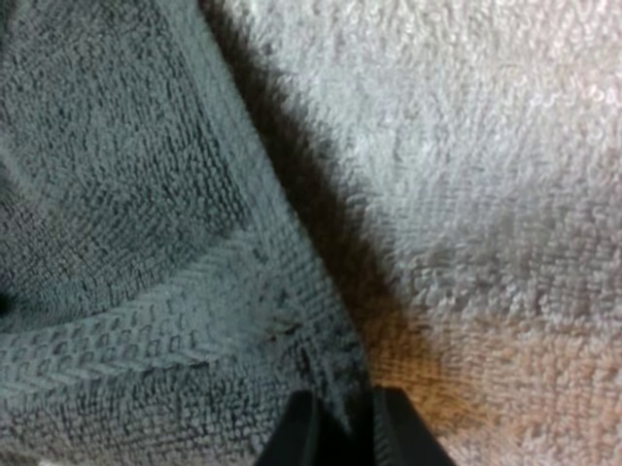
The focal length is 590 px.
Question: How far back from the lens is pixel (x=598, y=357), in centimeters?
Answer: Looks like 13.3 cm.

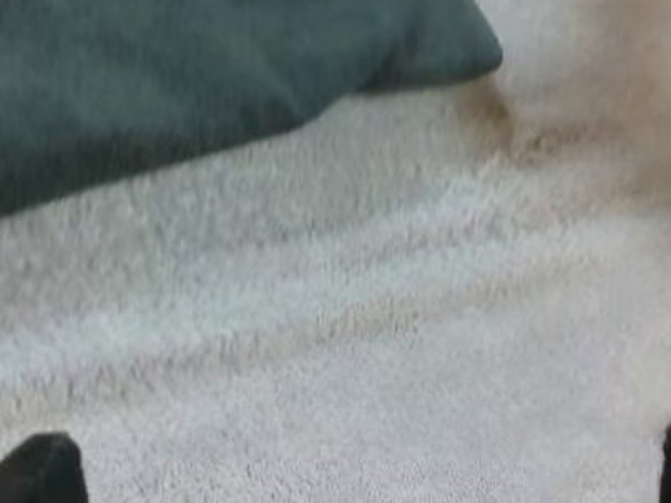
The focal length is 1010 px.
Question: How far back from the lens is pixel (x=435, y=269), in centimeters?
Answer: Looks like 43.8 cm.

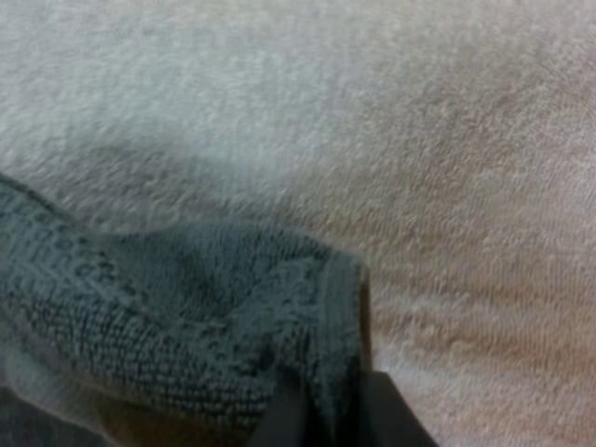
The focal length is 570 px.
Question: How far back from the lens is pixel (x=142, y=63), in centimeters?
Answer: Looks like 29.7 cm.

